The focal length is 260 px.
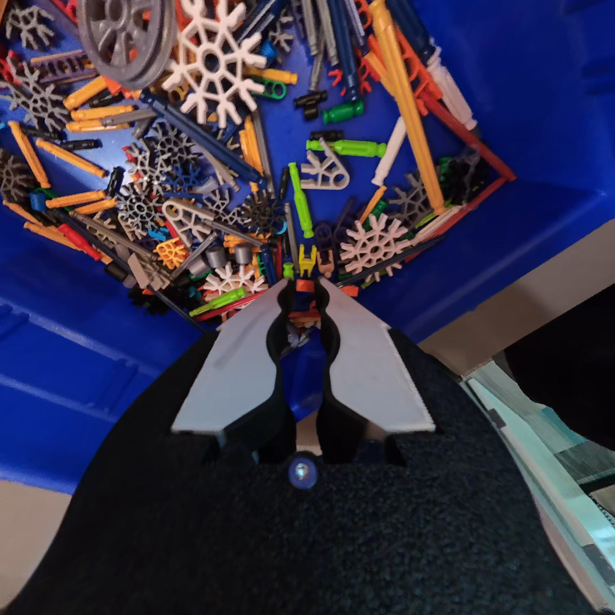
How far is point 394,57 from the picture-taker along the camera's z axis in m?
0.098

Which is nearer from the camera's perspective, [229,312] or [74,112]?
[74,112]

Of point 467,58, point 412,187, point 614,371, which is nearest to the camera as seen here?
point 467,58

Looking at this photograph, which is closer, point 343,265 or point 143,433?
point 143,433

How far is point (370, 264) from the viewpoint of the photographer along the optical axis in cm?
14.6

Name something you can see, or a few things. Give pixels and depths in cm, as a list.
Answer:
- large white snowflake connector (213, 63): 9.7 cm
- yellow clip (306, 262): 14.6 cm
- blue bin (499, 83): 9.6 cm
- grey wheel (126, 40): 8.8 cm

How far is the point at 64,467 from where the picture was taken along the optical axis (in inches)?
3.63

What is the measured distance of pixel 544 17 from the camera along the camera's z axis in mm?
71

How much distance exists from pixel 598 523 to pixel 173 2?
8.079ft

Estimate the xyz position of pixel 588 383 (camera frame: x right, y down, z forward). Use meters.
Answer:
(0.276, 0.075, 0.254)

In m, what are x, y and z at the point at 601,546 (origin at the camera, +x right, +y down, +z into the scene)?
(1.293, 1.051, 1.134)

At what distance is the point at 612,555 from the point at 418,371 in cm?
198.2

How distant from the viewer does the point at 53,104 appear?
105 millimetres

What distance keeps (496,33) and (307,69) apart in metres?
0.066

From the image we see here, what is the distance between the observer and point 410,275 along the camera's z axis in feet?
0.473

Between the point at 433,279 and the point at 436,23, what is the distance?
0.329 feet

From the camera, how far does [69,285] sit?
0.414ft

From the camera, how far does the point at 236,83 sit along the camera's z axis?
0.095 m
